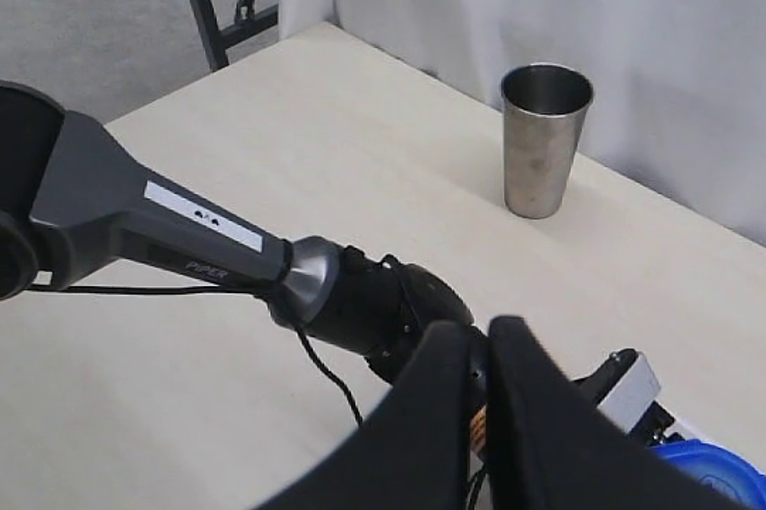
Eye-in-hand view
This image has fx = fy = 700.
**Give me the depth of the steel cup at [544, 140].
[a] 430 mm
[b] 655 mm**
[b] 655 mm

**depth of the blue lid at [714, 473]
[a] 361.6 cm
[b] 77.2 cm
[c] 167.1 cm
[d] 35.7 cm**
[d] 35.7 cm

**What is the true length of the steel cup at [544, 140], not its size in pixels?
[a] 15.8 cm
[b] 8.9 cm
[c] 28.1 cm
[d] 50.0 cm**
[a] 15.8 cm

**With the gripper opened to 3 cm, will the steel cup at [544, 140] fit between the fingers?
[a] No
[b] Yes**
[a] No

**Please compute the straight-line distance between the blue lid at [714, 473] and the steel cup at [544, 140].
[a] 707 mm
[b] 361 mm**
[b] 361 mm

